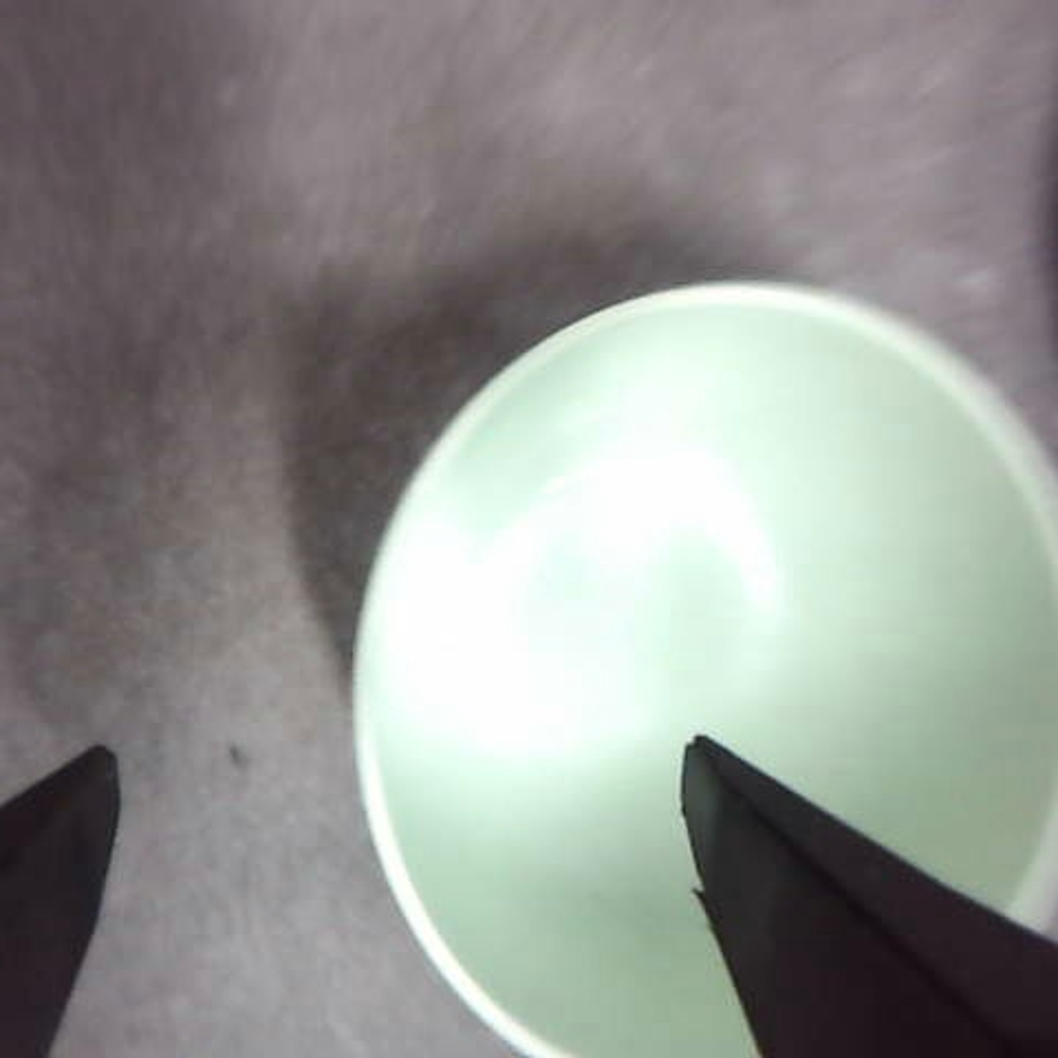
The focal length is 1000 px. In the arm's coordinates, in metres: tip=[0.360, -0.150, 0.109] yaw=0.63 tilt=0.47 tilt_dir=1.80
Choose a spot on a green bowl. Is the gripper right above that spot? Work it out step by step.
Green bowl: pixel (737, 512)
Going straight down, the gripper lands at: (369, 735)
Offset right in the image ≈ 0.083 m
Offset up in the image ≈ 0.038 m
Image right, in the arm's axes = (cos(yaw), sin(yaw)) = (cos(0.63), sin(0.63)) = (0.808, 0.589)
Image up, in the arm's axes = (-sin(yaw), cos(yaw)) = (-0.589, 0.808)
Move = offset right × image right + offset up × image up = 0.083 × (0.808, 0.589) + 0.038 × (-0.589, 0.808) = (0.045, 0.080) m
New position = tip + move = (0.360, -0.150) + (0.045, 0.080) = (0.405, -0.070) m
Length of the move = √(0.045² + 0.080²) = 0.092 m
Lined up (within 0.02 m)? 0.092 ≥ 0.02, so no
